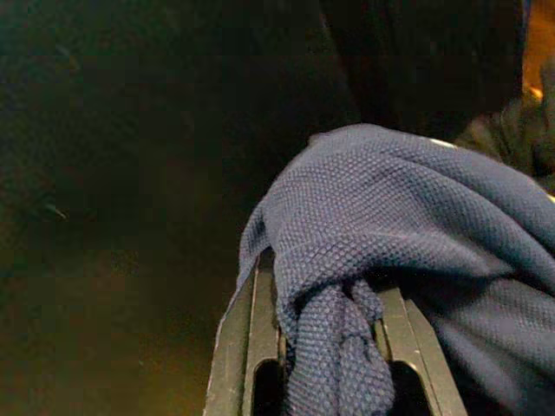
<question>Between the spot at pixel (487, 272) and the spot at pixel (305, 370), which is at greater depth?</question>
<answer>the spot at pixel (487, 272)</answer>
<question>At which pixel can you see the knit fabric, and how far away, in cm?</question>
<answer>(408, 217), 7.7 centimeters</answer>
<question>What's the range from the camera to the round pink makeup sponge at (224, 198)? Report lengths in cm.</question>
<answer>not in the image</answer>
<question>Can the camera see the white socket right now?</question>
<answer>nope</answer>
